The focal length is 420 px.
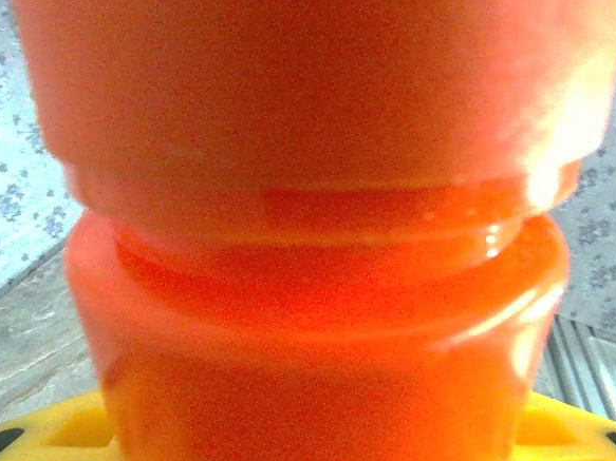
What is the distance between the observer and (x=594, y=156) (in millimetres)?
544

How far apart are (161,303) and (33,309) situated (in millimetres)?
533

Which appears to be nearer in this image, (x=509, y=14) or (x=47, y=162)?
(x=509, y=14)

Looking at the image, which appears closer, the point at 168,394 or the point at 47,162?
the point at 168,394

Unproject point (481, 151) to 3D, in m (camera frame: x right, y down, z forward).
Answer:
(0.019, -0.009, 0.046)

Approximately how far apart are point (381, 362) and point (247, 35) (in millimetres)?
37

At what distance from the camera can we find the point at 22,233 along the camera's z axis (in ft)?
1.656

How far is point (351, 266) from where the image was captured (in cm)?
5.1

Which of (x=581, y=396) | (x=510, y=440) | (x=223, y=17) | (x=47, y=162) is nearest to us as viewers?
(x=223, y=17)

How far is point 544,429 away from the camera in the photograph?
0.226 feet

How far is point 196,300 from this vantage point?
0.050 metres

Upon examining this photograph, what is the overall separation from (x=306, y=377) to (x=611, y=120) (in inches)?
23.08

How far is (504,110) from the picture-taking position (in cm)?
4.4

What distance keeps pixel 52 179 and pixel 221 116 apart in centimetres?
58.4

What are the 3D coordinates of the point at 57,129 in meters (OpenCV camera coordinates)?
(-0.030, -0.012, 0.049)

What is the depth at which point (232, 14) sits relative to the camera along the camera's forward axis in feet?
0.128

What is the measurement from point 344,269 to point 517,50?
0.030m

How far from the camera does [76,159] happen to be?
0.049 metres

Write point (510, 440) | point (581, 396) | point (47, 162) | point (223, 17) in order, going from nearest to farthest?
point (223, 17), point (510, 440), point (47, 162), point (581, 396)

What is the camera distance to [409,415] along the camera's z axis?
0.050 m

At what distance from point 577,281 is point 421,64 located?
75.4 cm

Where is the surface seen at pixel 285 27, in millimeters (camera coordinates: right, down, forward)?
(-2, -19, 40)
